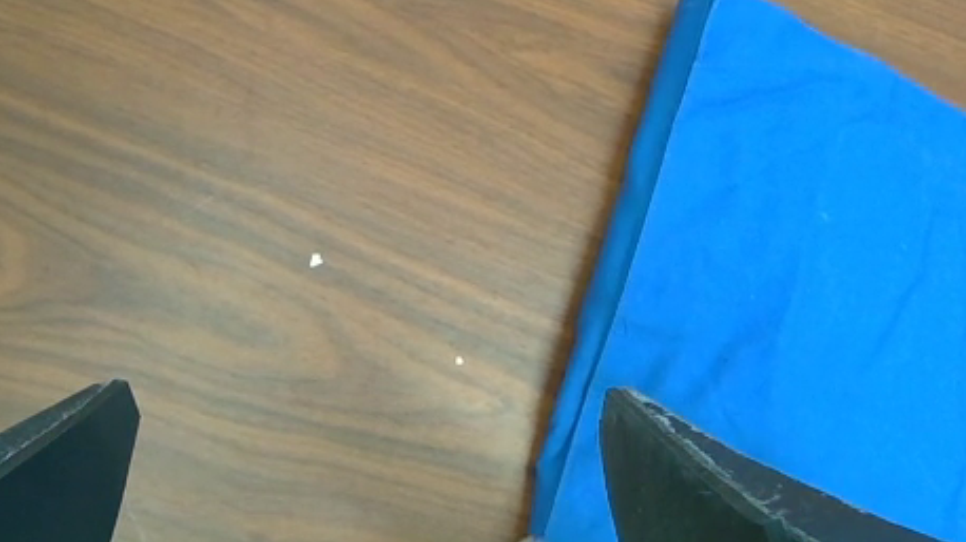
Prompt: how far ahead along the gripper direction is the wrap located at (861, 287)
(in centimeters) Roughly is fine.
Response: 17

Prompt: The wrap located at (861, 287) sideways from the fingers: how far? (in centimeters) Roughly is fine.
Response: right by 23

